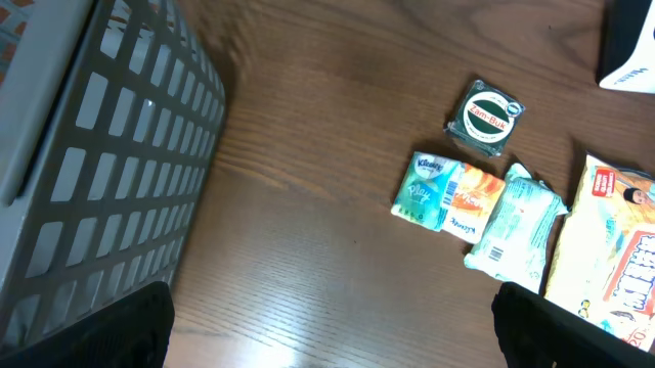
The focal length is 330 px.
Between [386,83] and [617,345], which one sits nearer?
[617,345]

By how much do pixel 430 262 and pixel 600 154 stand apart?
232 millimetres

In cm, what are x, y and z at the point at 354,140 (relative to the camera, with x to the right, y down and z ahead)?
(2.9, -5.1, 38.5)

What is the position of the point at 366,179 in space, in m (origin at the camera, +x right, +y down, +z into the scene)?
(0.042, -0.006, 0.383)

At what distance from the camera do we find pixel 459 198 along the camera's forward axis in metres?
0.35

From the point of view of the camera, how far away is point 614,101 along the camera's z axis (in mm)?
381

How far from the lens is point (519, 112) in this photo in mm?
358

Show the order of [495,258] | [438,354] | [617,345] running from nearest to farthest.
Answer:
[617,345] → [495,258] → [438,354]

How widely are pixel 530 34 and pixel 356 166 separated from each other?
0.843ft

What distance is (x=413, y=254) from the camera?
0.38 metres

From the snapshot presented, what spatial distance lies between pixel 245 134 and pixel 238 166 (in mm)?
38

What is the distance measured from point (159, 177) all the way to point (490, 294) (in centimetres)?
36.1

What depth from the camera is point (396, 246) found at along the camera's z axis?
37.9 centimetres

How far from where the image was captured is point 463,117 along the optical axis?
0.36 m

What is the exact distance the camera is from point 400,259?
1.243 ft

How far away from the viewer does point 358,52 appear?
389 mm

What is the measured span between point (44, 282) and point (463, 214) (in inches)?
13.32

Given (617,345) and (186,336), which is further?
(186,336)

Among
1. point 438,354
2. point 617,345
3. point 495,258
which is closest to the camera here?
point 617,345

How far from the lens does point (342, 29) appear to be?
39.0 cm

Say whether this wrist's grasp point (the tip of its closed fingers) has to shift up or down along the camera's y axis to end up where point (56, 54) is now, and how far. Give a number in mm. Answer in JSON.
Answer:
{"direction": "up", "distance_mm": 85}

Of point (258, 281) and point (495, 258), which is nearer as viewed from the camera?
point (495, 258)

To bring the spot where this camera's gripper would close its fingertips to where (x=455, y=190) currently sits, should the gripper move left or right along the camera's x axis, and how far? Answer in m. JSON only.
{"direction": "right", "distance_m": 0.133}

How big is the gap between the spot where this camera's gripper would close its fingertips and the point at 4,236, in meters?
0.14

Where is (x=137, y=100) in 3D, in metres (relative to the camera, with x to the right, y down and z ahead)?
(-0.113, -0.049, 0.195)

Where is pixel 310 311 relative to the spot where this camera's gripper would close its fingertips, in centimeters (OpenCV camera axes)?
(-2.1, 11.1, 28.3)

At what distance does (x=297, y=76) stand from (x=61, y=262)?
0.963 feet
